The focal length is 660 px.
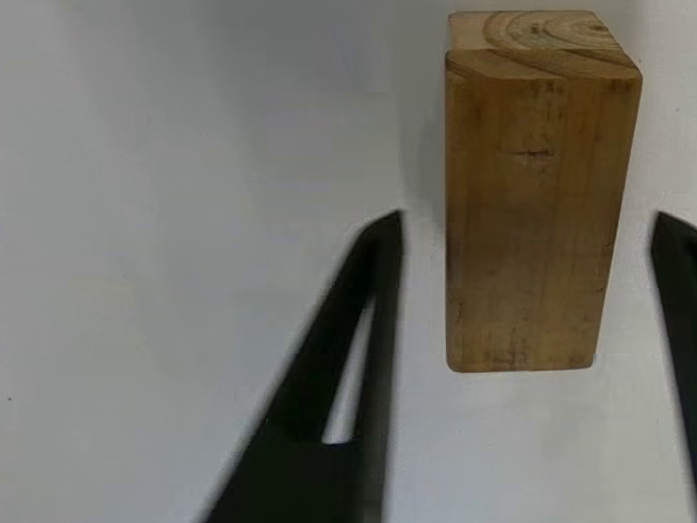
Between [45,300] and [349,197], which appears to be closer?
[349,197]

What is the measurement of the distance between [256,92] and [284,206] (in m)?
0.032

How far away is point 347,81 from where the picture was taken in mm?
169

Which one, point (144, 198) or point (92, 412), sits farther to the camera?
point (92, 412)

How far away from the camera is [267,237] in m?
0.194

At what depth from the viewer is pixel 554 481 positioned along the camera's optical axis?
23.9 centimetres

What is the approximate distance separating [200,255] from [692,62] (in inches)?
5.68

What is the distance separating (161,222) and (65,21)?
55 mm

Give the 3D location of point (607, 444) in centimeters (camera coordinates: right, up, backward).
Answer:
(9.4, -6.7, -22.8)

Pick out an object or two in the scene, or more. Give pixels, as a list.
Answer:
- rectangular building block (532, 192)

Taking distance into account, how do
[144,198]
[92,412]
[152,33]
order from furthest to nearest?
[92,412] > [144,198] > [152,33]

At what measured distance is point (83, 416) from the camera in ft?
0.774

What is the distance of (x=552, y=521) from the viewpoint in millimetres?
252

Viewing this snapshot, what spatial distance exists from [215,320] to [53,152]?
6.3cm

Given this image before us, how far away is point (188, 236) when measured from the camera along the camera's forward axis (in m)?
0.196

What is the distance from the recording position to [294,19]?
0.532ft

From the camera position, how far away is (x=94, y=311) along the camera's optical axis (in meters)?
0.213

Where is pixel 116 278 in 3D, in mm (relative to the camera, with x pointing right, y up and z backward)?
(-66, -5, -206)
